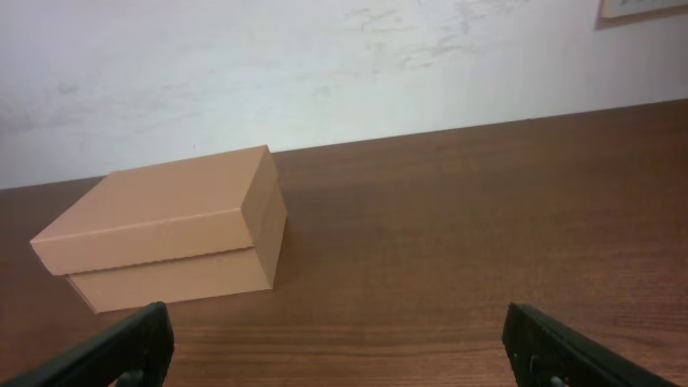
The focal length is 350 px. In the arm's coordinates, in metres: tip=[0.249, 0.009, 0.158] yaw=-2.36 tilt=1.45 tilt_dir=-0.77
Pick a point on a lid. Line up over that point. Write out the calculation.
Lid: at (173, 210)
Spot straight below the gripper: below the image
Offset right in the image ≈ -0.163 m
Offset up in the image ≈ 0.190 m
Image right, in the arm's axes = (cos(yaw), sin(yaw)) = (cos(-2.36), sin(-2.36)) = (-0.710, -0.704)
Image up, in the arm's axes = (-sin(yaw), cos(yaw)) = (0.704, -0.710)
Move = offset right × image right + offset up × image up = -0.163 × (-0.710, -0.704) + 0.190 × (0.704, -0.710) = (0.249, -0.020) m
Goal = tip + move = (0.249, 0.009) + (0.249, -0.020) = (0.498, -0.011) m
Length of the move = √(0.249² + (-0.020)²) = 0.250 m
Lined up before the move (within 0.02 m)? 0.250 ≥ 0.02, so no
